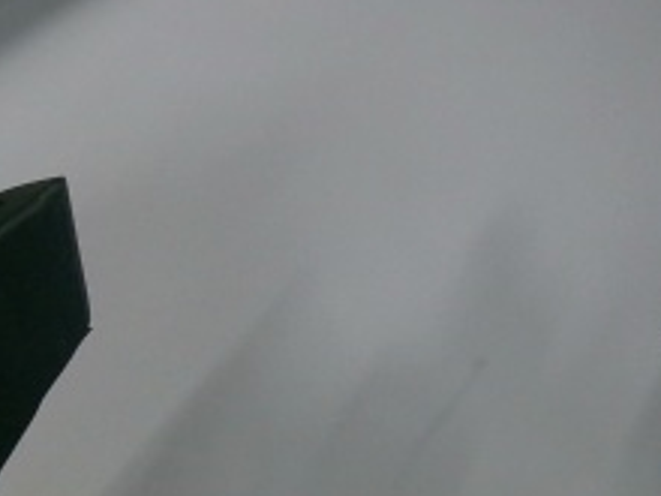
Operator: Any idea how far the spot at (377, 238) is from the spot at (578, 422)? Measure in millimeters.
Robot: 56
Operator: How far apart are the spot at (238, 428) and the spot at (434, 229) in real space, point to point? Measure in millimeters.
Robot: 61
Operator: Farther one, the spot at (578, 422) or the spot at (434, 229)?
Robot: spot at (434, 229)
